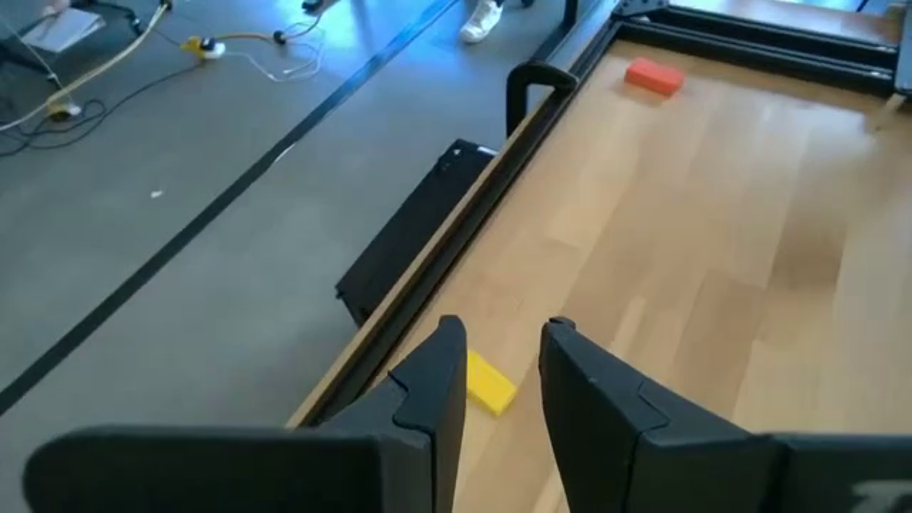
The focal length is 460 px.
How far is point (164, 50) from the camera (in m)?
2.330
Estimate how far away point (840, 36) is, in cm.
54.8
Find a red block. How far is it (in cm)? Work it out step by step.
Position in the image: (656, 77)
Endpoints: (627, 67), (680, 86)
Apparent size = √((680 − 627)² + (86 − 67)²) = 56 px
Physical size ≈ 6.5 cm
Distance = focal length × physical size / apparent size = 460 × 6.5 / 56 = 53.4 cm
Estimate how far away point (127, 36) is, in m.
2.373
